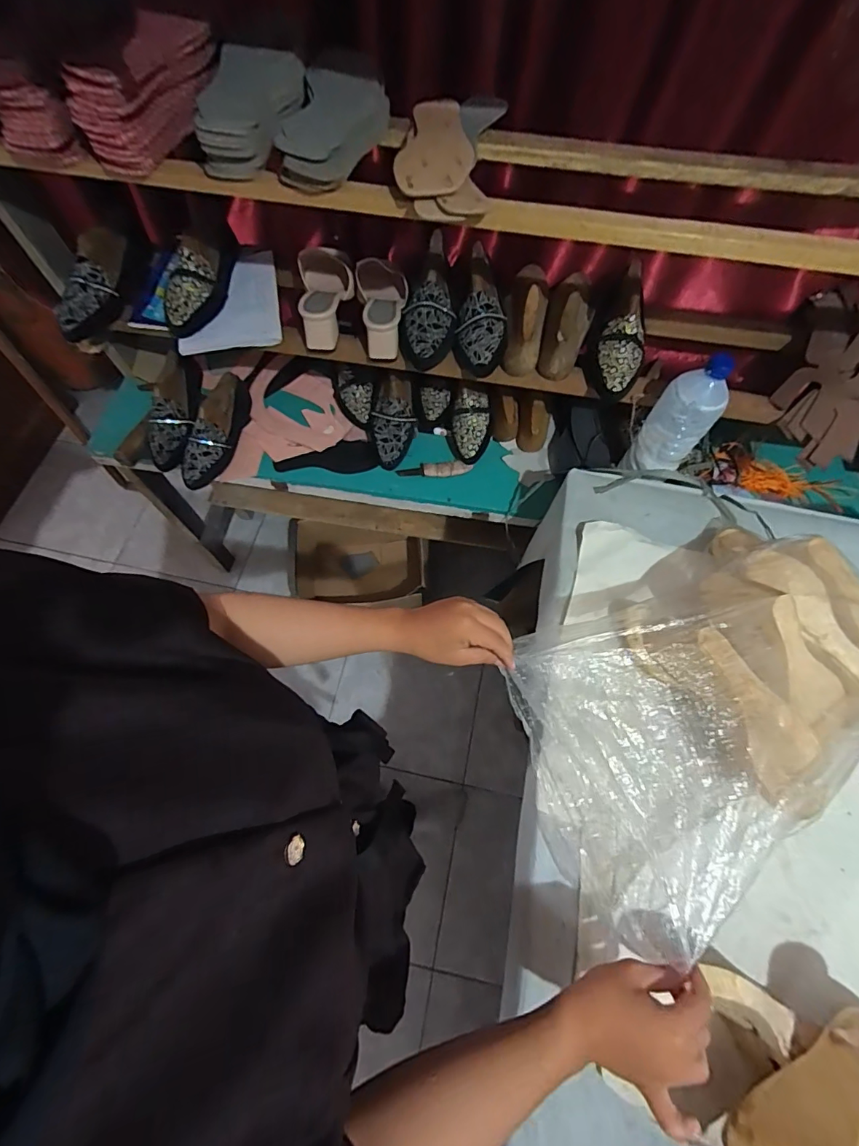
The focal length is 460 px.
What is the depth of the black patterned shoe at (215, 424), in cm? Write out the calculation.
Opposite edges: (238, 377), (189, 489)
Physical span across the line of sight ≈ 24.2 cm
Span in the image = sqrt((238 - 189)^2 + (489 - 377)^2) = 122 px
Distance = focal length * physical span / span in the image = 460 * 24.2 / 122 = 91.2 cm
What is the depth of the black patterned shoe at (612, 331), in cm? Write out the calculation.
Opposite edges: (639, 260), (598, 397)
Physical span across the line of sight ≈ 22.5 cm
Span in the image = sqrt((639 - 598)^2 + (397 - 260)^2) = 143 px
Distance = focal length * physical span / span in the image = 460 * 22.5 / 143 = 72.4 cm
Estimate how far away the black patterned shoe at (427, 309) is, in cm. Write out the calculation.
Opposite edges: (442, 233), (412, 366)
Physical span across the line of sight ≈ 22.4 cm
Span in the image = sqrt((442 - 412)^2 + (366 - 233)^2) = 136 px
Distance = focal length * physical span / span in the image = 460 * 22.4 / 136 = 75.8 cm
